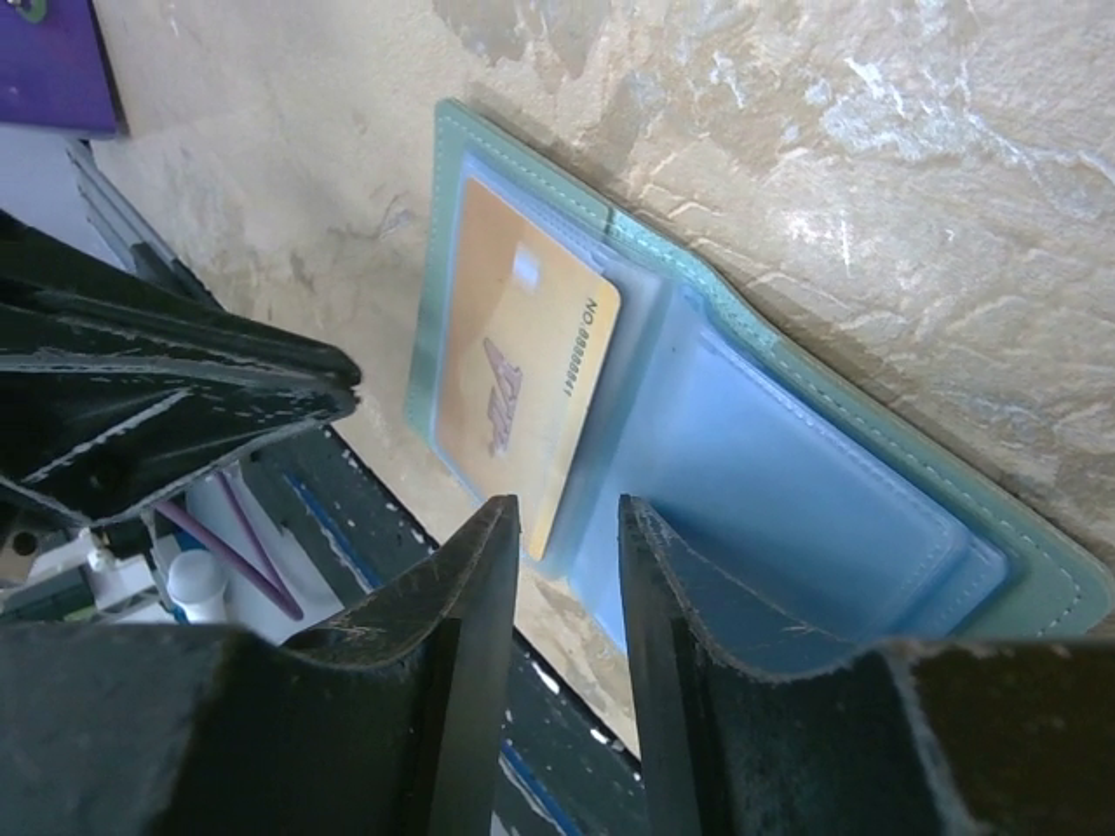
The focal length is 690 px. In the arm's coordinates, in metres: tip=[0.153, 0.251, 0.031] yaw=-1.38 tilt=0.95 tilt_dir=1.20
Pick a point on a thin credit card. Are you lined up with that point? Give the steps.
Thin credit card: pixel (532, 312)
Spot straight below the gripper: (615, 488)
Gap right in the image ≈ -0.026 m
Gap up in the image ≈ 0.037 m
Image right, in the arm's axes = (cos(yaw), sin(yaw)) = (cos(-1.38), sin(-1.38)) = (0.190, -0.982)
Image up, in the arm's axes = (-sin(yaw), cos(yaw)) = (0.982, 0.190)
Move = gap right * image right + gap up * image up = -0.026 * (0.190, -0.982) + 0.037 * (0.982, 0.190) = (0.031, 0.033) m
Target = tip + move = (0.153, 0.251) + (0.031, 0.033) = (0.184, 0.284) m
Distance to move = sqrt(0.031^2 + 0.033^2) = 0.045 m
Lined up (within 0.02 m)? 0.045 >= 0.02, so no
